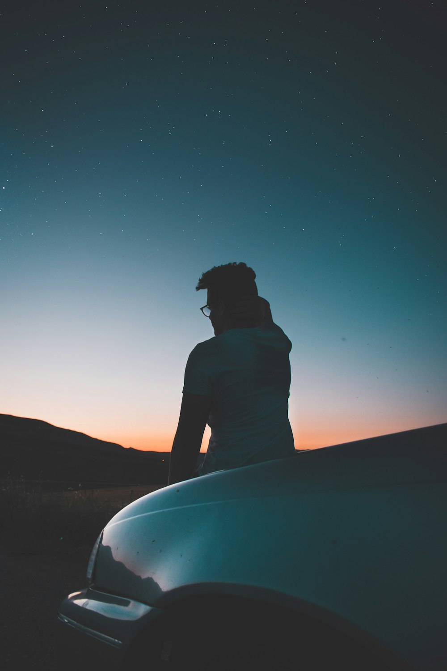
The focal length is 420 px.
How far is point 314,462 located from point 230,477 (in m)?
0.26

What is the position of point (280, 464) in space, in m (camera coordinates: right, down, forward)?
(0.16, 0.36, 1.21)

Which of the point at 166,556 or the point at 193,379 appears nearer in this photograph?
the point at 166,556

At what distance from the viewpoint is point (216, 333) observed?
2463mm

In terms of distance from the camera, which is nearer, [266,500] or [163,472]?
[266,500]

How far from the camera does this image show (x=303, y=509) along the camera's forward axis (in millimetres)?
988

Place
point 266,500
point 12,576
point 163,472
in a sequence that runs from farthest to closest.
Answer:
point 163,472
point 12,576
point 266,500

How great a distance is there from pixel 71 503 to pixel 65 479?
40.0 metres

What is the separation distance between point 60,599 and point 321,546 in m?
4.40

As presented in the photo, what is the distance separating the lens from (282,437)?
6.78ft

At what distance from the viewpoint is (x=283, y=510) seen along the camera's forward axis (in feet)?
3.34

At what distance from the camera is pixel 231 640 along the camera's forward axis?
3.45 feet

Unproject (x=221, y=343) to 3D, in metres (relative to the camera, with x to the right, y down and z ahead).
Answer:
(-0.01, 0.04, 2.02)

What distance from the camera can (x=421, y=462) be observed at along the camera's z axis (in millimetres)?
950

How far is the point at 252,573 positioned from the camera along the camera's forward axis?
0.98 m

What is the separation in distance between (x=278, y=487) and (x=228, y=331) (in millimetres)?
1100

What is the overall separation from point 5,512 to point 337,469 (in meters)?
10.2

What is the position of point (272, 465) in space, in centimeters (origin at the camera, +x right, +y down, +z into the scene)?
(14, 37, 121)

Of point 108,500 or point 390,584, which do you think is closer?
point 390,584

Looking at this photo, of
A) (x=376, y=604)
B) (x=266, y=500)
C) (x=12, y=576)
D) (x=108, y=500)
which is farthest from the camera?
(x=108, y=500)

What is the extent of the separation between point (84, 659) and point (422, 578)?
113 cm

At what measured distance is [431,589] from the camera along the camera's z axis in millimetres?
792

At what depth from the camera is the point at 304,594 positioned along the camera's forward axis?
2.97 ft
